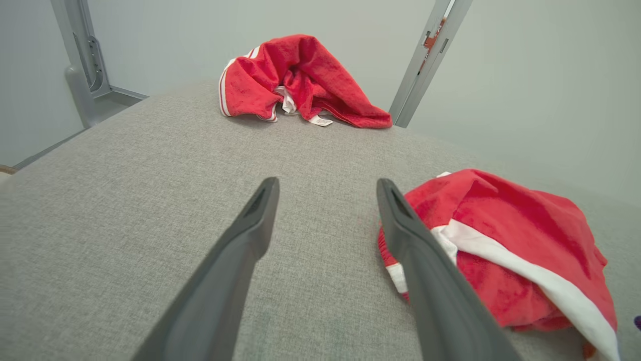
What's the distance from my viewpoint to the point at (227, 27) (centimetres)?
around 67.2 centimeters

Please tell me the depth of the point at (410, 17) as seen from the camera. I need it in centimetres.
around 59.2 centimeters

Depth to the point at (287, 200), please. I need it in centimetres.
around 23.3 centimeters

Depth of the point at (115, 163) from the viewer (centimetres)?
around 22.7 centimeters

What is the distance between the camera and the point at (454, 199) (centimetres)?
around 18.5 centimeters

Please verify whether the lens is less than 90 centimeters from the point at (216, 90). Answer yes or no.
yes

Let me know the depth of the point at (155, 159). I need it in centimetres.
around 24.0 centimeters

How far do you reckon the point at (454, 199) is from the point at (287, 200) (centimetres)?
around 14.3 centimeters

